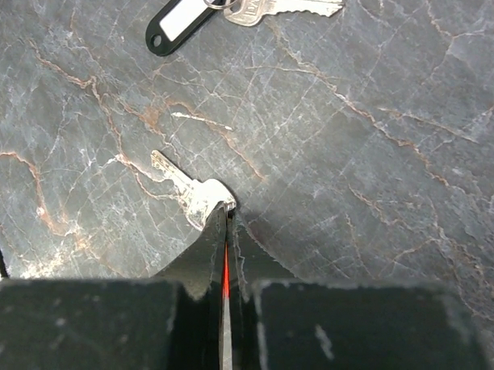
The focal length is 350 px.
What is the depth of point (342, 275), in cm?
14.2
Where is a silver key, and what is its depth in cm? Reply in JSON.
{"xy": [269, 1], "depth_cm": 15.6}
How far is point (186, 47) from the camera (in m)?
0.172
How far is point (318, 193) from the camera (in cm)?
14.6
